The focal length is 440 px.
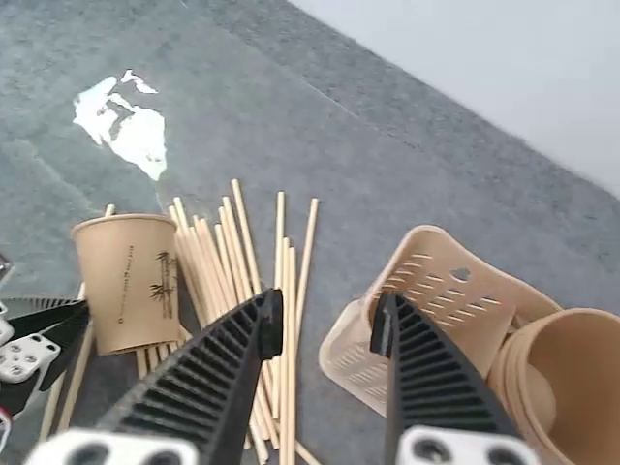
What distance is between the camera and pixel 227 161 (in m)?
0.423

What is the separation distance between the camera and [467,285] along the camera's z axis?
27.4 cm

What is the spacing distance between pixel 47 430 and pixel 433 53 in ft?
1.574

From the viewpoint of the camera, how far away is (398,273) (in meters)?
0.300

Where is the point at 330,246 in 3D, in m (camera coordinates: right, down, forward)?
(0.011, 0.012, 0.400)

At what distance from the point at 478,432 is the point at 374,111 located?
1.400ft

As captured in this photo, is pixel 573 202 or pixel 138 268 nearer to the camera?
pixel 138 268

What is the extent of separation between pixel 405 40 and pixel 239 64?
0.590ft

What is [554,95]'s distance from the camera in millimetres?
423

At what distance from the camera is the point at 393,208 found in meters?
0.425

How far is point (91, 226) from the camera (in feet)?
1.005

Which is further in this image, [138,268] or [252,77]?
[252,77]

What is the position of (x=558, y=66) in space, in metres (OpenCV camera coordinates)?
(0.218, -0.152, 0.399)

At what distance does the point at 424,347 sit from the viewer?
0.105 meters

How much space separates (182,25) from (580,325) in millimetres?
478

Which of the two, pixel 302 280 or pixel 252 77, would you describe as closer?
pixel 302 280

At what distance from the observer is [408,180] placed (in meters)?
0.441

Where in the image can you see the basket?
(412, 301)
